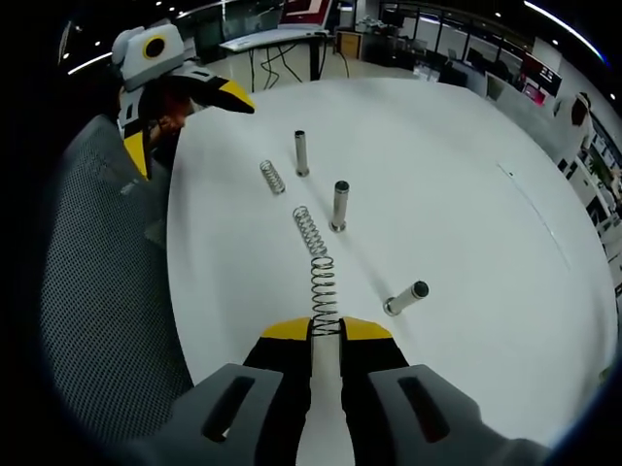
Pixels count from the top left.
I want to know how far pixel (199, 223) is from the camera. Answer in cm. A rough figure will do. It's 21 cm away.
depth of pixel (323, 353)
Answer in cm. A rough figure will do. Estimated at 14 cm.
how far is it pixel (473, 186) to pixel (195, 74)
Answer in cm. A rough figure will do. Just about 41 cm.
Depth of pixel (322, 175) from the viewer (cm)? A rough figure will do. About 25 cm from the camera.
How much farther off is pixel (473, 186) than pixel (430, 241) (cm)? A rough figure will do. It's 5 cm farther away.
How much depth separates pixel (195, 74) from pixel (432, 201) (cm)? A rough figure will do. About 8 cm further away.
